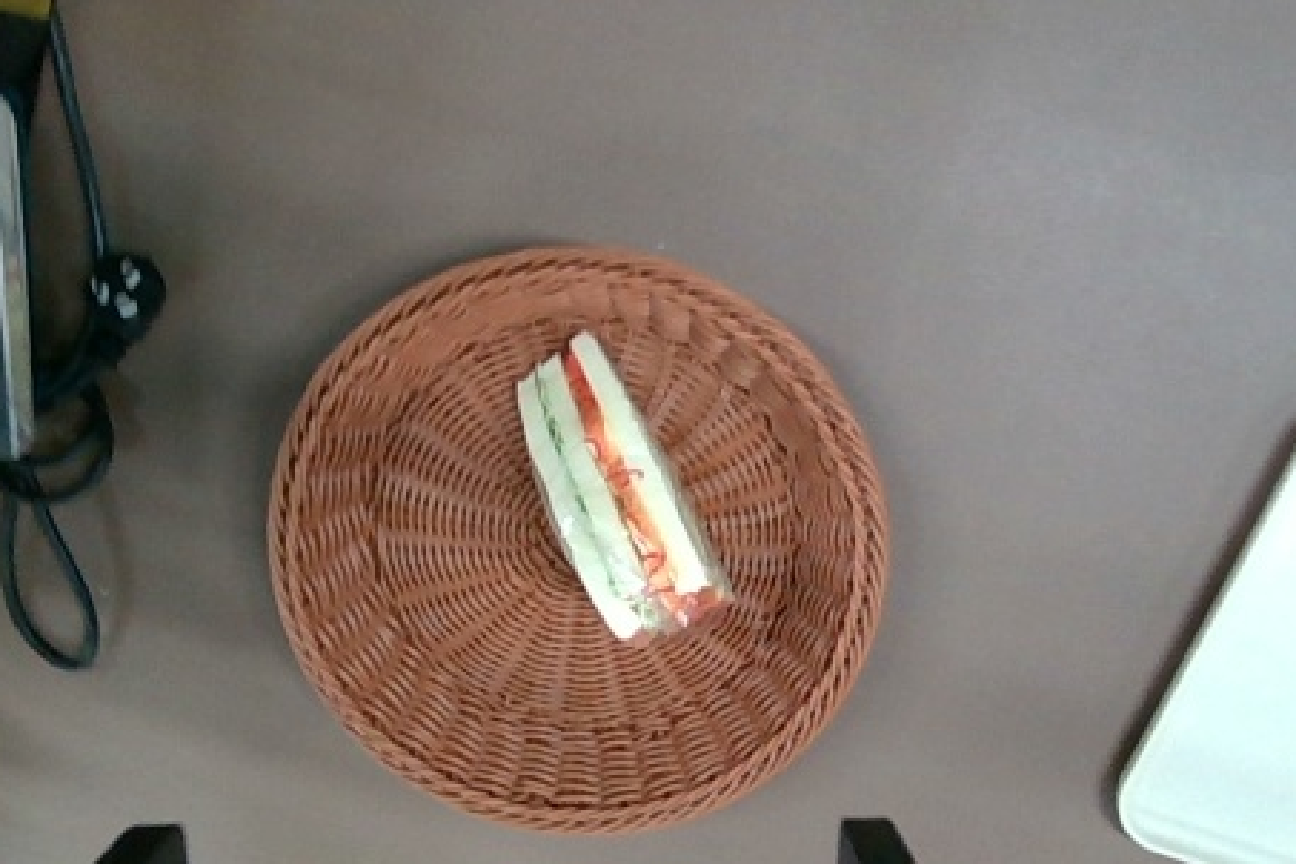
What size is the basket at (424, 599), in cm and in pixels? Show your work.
Actual size ~ 29.4 cm
Edges: (267, 539), (885, 539)
Size in the image = 885 - 267 = 618 px
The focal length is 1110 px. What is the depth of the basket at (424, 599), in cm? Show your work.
Distance = focal length * actual size / size in the image = 1110 * 29.4 / 618 = 52.8 cm
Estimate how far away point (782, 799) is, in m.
0.622
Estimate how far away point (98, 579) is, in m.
0.601
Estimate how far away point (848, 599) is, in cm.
53.2
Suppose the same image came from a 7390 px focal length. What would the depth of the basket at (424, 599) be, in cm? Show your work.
Distance = focal length * actual size / size in the image = 7390 * 29.4 / 618 = 351.6 cm
